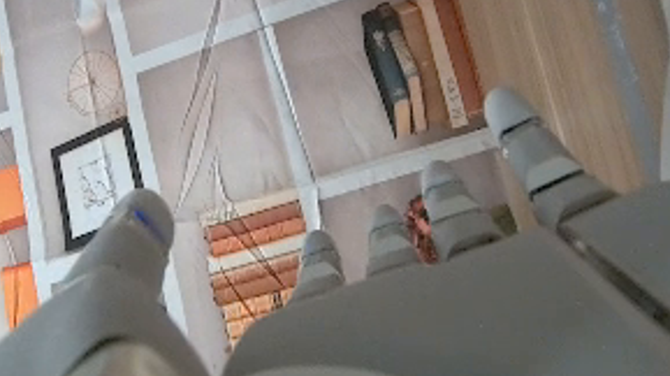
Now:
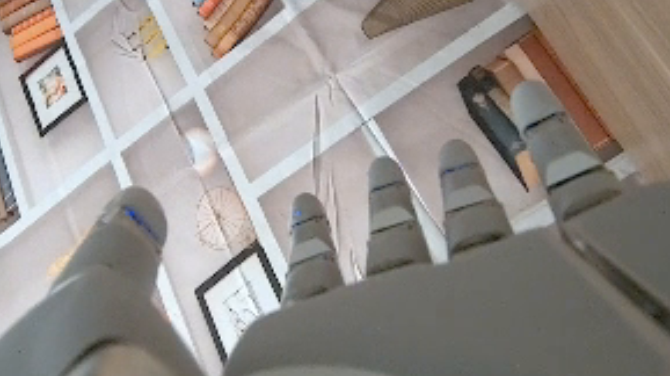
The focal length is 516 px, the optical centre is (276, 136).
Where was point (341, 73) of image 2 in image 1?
out of view
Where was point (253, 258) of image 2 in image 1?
[118, 133]
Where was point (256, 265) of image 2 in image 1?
[119, 140]
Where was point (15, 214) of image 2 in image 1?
out of view
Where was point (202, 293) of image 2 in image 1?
[58, 154]
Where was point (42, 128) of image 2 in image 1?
out of view
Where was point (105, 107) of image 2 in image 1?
out of view
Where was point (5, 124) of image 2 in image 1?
out of view
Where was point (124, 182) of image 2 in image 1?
out of view
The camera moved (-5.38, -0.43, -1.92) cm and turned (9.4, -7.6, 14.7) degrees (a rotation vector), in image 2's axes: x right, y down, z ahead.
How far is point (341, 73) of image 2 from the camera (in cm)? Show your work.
Match in image 1: out of view, so can't triangulate
Estimated depth ≈ 57.9 cm
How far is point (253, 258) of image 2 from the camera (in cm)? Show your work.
Match in image 1: (118, 133)
Lens distortion: small, but non-square pixels can throw off triangulation
Estimated depth ≈ 57.6 cm
